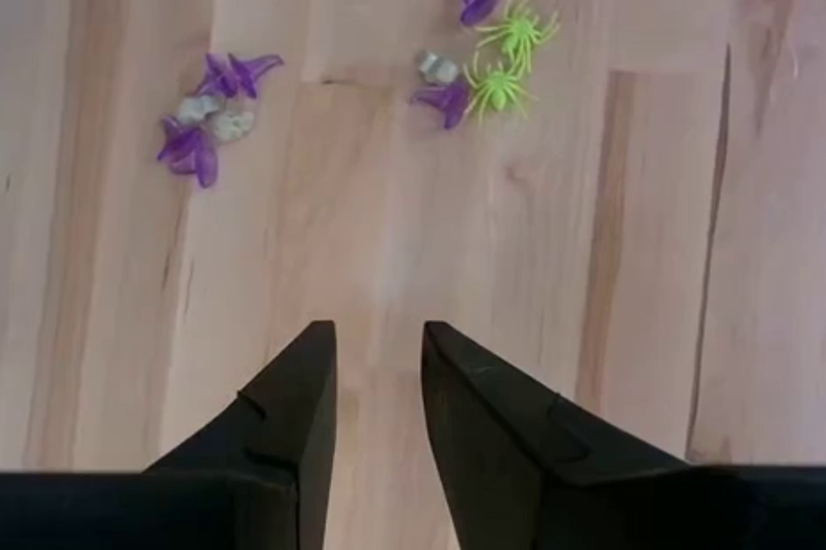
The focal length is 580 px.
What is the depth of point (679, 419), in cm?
22.6
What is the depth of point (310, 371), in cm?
8.3
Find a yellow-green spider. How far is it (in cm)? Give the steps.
Location: (495, 84)
Endpoints: (468, 82), (522, 105)
Size in pixels = √((522 - 468)² + (105 - 82)²) = 59 px
Real size ≈ 2.5 cm
Distance = focal length × real size / size in pixels = 580 × 2.5 / 59 = 24.6 cm
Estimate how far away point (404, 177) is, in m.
0.250
